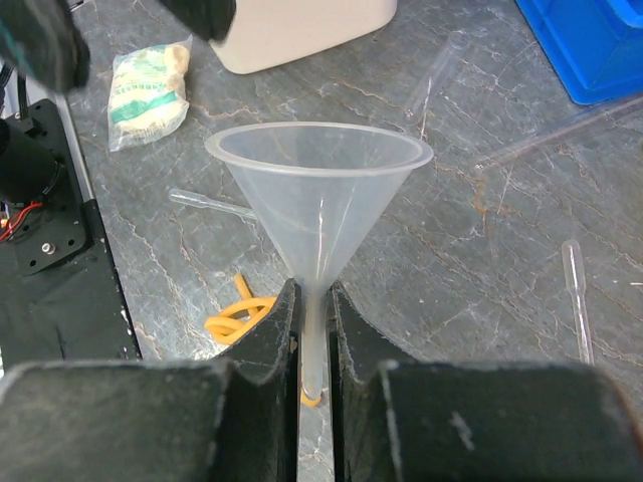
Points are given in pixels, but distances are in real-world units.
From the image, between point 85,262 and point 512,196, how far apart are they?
1.222 ft

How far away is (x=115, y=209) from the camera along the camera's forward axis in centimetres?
37.3

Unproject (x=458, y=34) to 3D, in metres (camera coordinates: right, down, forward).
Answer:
(0.131, -0.196, 0.368)

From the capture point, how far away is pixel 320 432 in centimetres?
27.6

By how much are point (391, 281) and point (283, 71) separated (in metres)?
0.237

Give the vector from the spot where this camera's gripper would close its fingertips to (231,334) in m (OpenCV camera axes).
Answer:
(-0.064, 0.051, 0.143)

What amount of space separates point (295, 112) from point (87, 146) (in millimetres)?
222

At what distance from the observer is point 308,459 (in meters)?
0.272

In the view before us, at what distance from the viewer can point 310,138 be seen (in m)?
0.140

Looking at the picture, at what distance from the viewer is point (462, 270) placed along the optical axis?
0.296 metres

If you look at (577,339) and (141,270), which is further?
(141,270)

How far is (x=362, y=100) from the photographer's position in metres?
0.363

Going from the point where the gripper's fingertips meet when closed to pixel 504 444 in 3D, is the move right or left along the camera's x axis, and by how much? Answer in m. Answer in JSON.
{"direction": "right", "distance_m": 0.017}

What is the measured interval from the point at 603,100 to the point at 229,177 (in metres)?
0.323

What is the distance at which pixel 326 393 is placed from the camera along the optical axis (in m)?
0.284

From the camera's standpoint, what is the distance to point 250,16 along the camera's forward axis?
331 mm

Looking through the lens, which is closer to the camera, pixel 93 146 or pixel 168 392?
pixel 168 392

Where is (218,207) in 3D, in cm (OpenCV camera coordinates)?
(-9.1, -3.1, 35.2)

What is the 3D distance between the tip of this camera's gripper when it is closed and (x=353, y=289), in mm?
160

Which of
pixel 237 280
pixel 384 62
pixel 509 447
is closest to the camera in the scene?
pixel 509 447

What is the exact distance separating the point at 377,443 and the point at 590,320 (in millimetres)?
297

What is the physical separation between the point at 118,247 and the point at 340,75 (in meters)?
0.263

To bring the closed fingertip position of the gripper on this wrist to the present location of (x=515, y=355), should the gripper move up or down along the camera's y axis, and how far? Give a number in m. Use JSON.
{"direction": "down", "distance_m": 0.061}

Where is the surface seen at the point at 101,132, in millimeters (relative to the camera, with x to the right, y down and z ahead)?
(-228, -116, 409)

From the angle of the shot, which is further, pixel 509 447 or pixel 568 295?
pixel 568 295

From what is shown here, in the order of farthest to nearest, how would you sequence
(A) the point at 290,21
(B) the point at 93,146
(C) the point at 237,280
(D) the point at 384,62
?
1. (B) the point at 93,146
2. (D) the point at 384,62
3. (A) the point at 290,21
4. (C) the point at 237,280

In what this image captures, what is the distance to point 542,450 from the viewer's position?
30 millimetres
